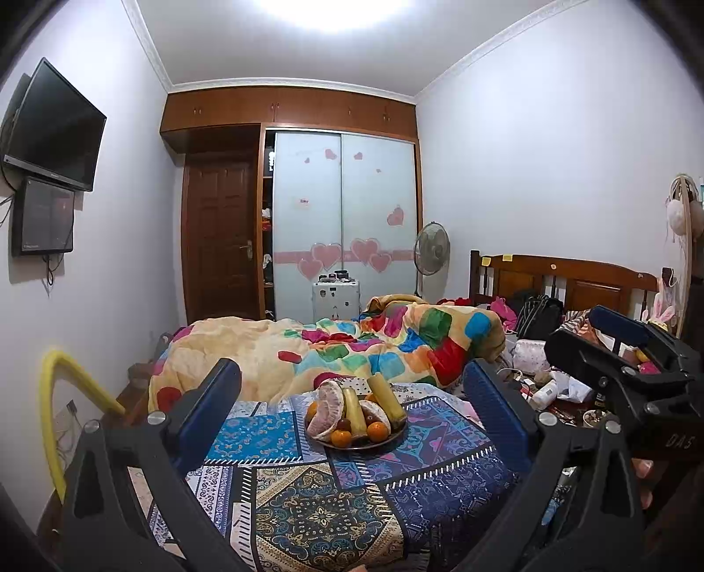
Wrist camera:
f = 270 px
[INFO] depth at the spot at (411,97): 235 cm
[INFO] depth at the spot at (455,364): 83 cm
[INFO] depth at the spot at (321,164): 226 cm
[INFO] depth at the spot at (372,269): 248 cm
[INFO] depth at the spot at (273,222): 222 cm
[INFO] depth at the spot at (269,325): 120 cm
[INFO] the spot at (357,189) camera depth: 238 cm
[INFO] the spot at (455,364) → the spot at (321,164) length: 206 cm
